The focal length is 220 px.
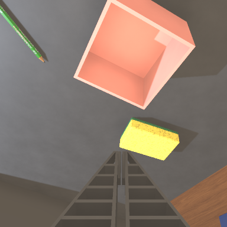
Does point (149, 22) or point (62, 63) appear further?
point (62, 63)

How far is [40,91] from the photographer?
0.469 m

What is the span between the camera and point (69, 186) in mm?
721

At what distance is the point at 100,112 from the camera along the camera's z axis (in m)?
0.491

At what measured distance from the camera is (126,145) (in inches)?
20.00

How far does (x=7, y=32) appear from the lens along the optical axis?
1.277 ft

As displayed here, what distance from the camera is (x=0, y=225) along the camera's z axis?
66.5 cm

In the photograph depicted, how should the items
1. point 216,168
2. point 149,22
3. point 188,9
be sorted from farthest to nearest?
1. point 216,168
2. point 188,9
3. point 149,22

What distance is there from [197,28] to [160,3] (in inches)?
2.79

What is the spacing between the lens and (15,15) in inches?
14.48

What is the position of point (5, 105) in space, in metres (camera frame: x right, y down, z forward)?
(-0.239, -0.019, 0.507)

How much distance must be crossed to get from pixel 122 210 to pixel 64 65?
59.2cm

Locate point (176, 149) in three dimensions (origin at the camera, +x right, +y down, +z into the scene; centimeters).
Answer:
(15.5, 9.0, 54.8)

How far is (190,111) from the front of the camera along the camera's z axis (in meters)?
0.461

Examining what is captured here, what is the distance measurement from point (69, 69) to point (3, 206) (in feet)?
1.720

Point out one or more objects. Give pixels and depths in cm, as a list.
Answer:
- sponge (149, 139): 48.5 cm
- pencil (16, 29): 37.5 cm
- bin (134, 50): 38.2 cm

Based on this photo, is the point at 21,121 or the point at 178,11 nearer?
the point at 178,11

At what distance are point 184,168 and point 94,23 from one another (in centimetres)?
43.4
